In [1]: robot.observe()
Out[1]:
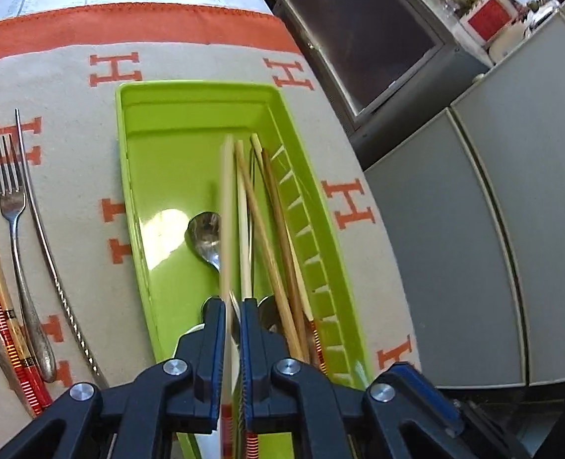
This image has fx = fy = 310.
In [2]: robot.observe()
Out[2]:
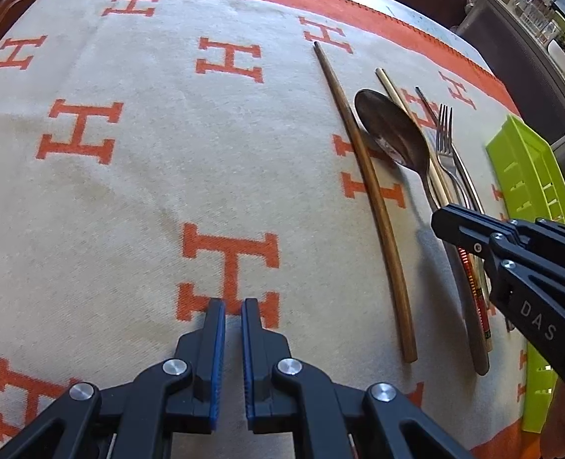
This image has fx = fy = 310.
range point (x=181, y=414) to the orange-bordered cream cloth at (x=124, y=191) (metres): 0.107
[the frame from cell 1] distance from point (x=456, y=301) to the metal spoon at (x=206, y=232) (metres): 0.548
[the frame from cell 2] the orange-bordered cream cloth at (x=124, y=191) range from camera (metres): 0.131
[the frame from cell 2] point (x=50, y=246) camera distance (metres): 0.110
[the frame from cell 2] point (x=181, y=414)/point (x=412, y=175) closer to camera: point (x=181, y=414)
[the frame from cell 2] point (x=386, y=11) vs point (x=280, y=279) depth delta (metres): 0.186
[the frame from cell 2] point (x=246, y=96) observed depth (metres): 0.176
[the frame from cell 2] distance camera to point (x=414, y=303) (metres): 0.162
